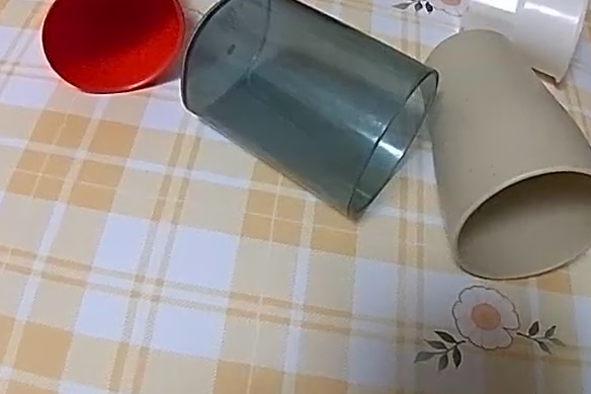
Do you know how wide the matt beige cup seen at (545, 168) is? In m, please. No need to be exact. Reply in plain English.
My estimate is 0.06 meters.
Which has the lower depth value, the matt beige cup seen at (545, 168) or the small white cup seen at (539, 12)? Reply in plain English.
The closer one is the matt beige cup.
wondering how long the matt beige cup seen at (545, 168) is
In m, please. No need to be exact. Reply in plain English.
Probably 0.12 meters.
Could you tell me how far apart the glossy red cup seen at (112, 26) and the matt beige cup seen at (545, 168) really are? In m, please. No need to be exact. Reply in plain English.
Around 0.21 meters.
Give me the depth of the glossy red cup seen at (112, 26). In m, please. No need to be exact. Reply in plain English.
It's roughly 0.28 meters from the lens.
